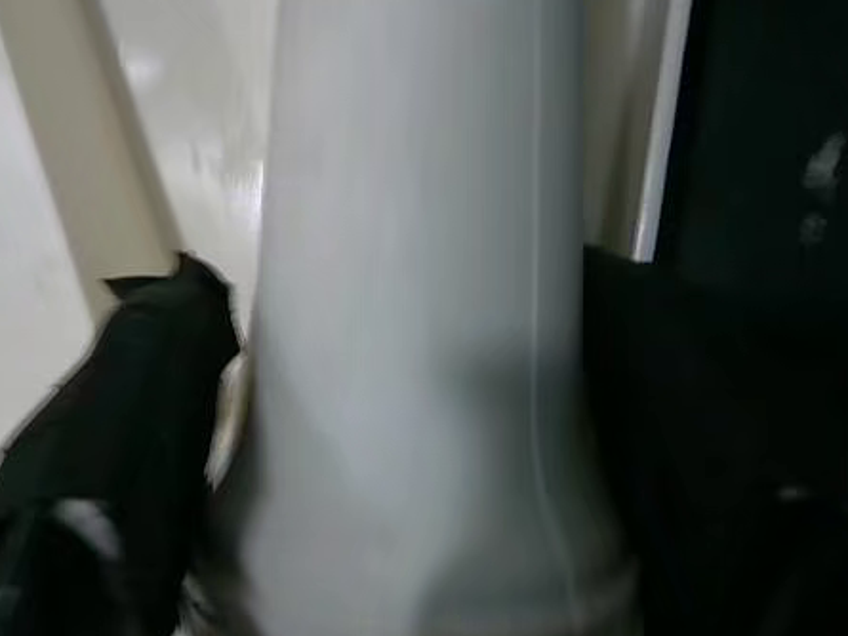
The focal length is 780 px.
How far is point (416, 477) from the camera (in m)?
0.072
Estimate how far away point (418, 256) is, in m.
0.077
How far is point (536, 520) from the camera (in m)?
0.072
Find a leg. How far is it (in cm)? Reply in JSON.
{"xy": [416, 240], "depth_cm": 7.7}
